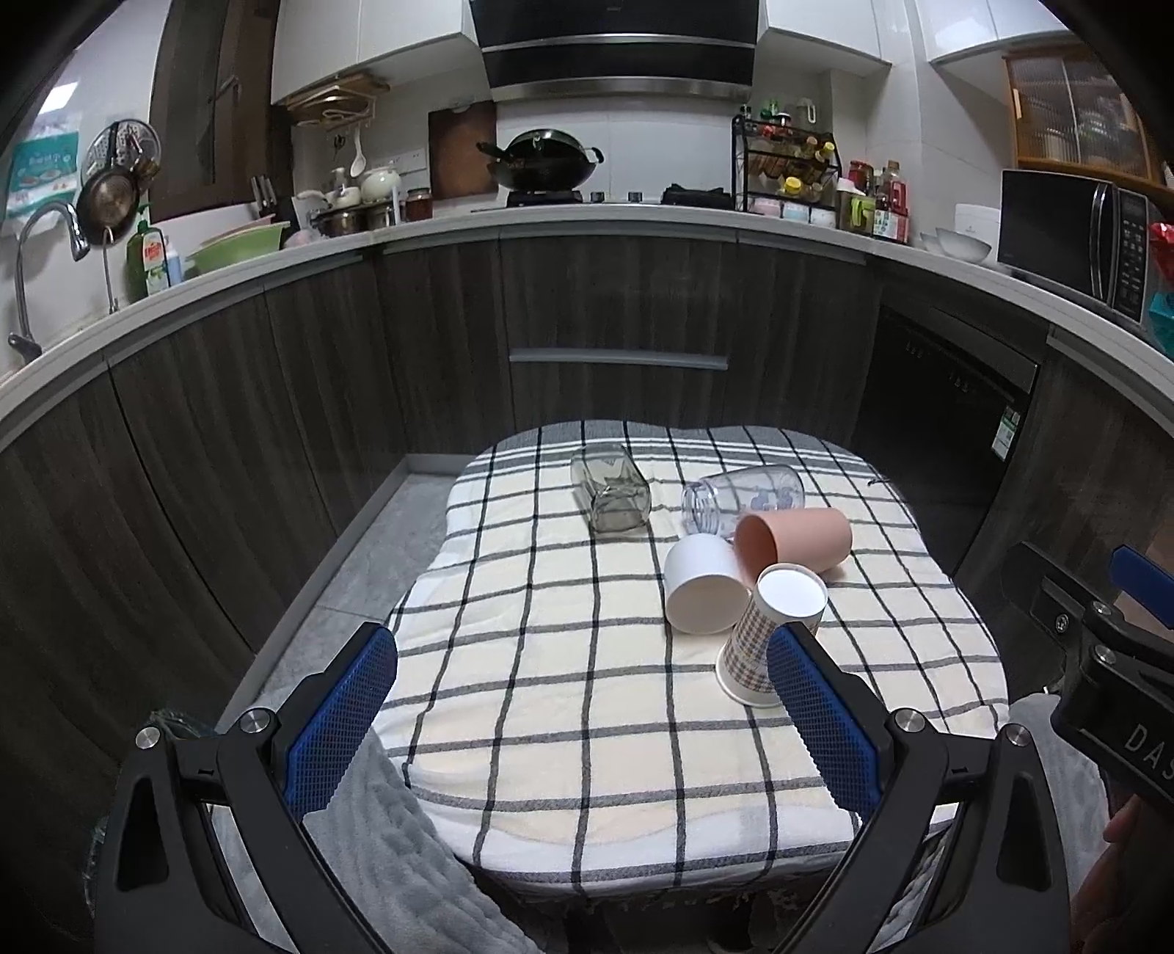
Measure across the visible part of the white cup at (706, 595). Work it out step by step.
Real size ~ 8.3 cm
Edges: (703, 534), (709, 634)
Apparent size = sqrt((709 - 703)**2 + (634 - 534)**2) = 100 px
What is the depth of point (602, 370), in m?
1.17
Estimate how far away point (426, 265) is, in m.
1.04
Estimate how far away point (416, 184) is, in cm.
133.1
